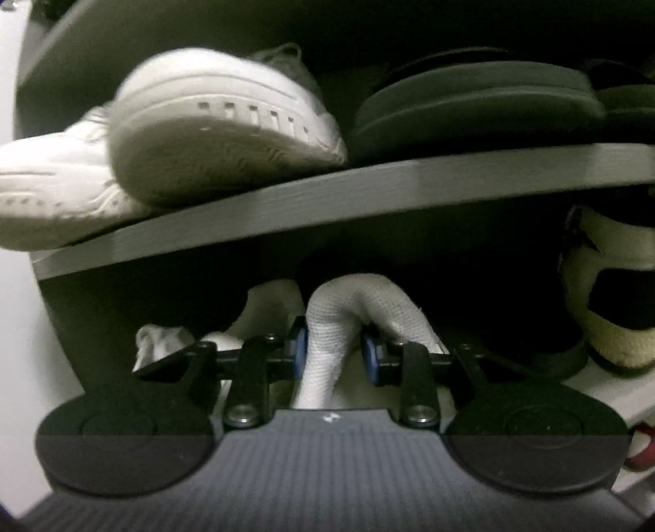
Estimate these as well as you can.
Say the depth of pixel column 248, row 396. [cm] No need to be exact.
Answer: 7 cm
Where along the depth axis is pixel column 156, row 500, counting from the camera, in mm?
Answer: 32 mm
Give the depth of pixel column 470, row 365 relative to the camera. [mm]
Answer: 78 mm
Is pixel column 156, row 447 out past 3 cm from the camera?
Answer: Yes
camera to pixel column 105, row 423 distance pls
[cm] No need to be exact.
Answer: 5 cm
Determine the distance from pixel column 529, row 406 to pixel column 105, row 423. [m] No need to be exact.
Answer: 0.09 m
